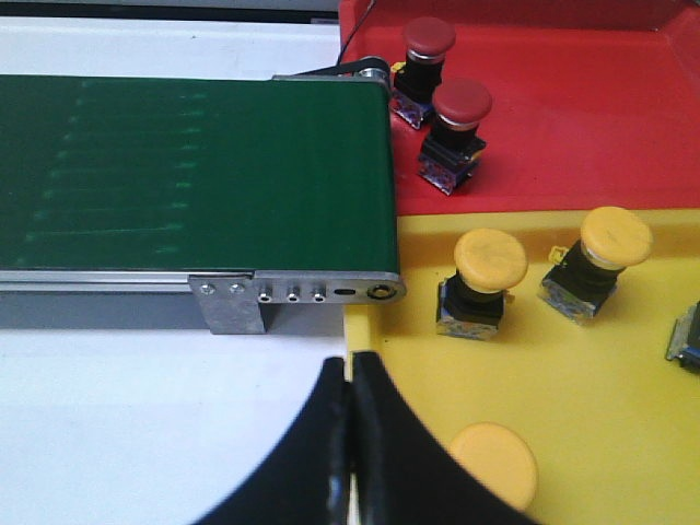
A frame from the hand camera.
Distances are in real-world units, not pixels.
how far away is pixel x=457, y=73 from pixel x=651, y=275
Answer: About 23.2 cm.
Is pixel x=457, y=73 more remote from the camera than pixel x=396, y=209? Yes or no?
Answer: yes
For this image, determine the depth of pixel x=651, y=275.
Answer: 36.7 cm.
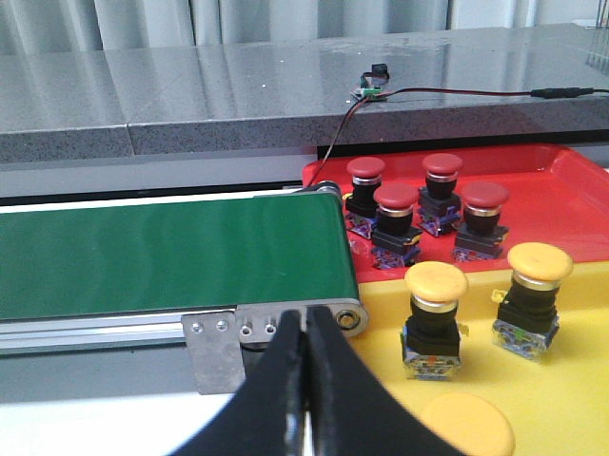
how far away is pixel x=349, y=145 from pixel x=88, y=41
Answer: About 85.9 cm.
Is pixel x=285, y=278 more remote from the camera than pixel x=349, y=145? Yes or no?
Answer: no
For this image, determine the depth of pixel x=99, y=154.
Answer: 56.4 cm.
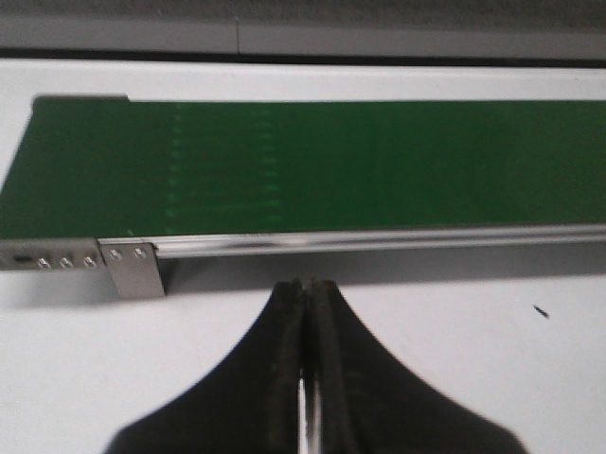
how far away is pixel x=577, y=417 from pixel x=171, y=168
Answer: About 34.3 cm.
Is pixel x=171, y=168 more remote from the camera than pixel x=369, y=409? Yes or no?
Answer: yes
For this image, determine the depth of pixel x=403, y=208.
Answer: 34.7 cm.
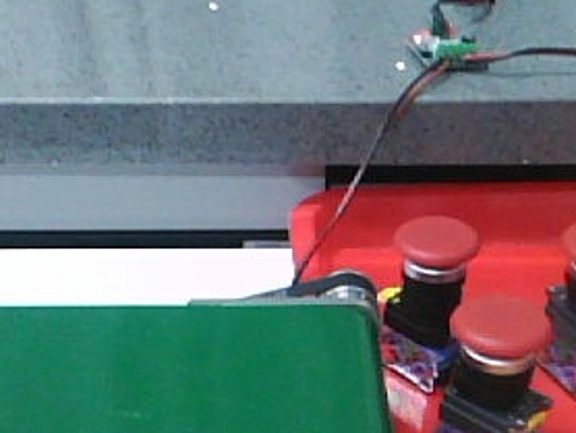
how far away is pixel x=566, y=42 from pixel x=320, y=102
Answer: About 17.0 cm.
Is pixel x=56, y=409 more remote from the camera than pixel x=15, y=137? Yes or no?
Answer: no
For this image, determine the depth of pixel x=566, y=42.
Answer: 62.4 cm.
